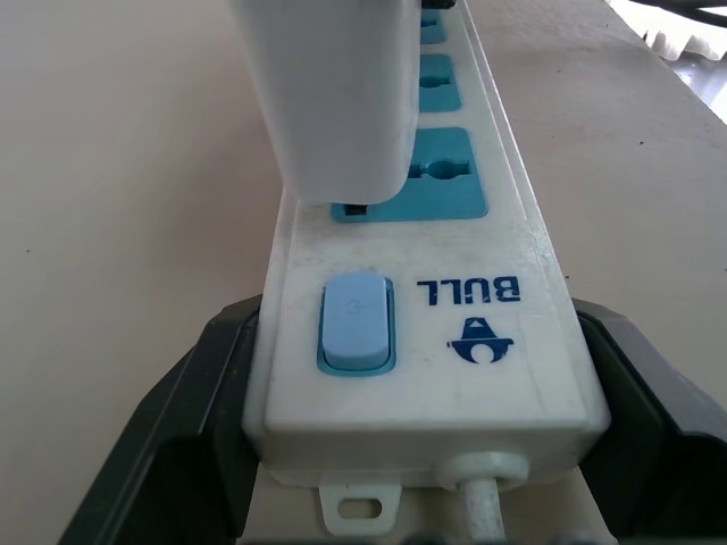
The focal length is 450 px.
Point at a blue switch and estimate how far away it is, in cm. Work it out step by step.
Pixel: (354, 317)
Opposite edges: (322, 323), (390, 323)
Apparent size = 390 - 322 = 68 px
Actual size ≈ 1.1 cm
Depth = focal length × actual size / apparent size = 450 × 1.1 / 68 = 7.3 cm
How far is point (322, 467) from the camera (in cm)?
7.7
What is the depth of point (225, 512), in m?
0.067
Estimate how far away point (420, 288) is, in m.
0.081
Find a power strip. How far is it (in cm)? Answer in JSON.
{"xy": [491, 394], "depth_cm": 6.8}
